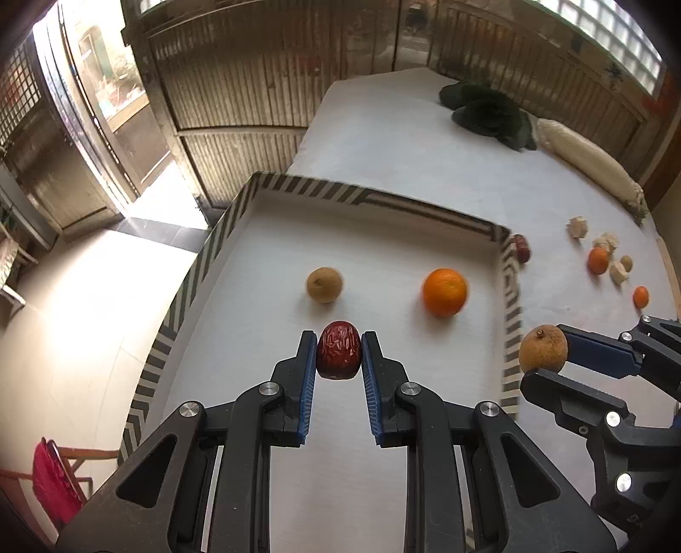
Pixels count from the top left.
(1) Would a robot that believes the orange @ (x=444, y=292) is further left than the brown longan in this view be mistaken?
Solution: yes
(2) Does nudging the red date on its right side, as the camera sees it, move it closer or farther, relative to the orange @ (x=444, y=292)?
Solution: farther
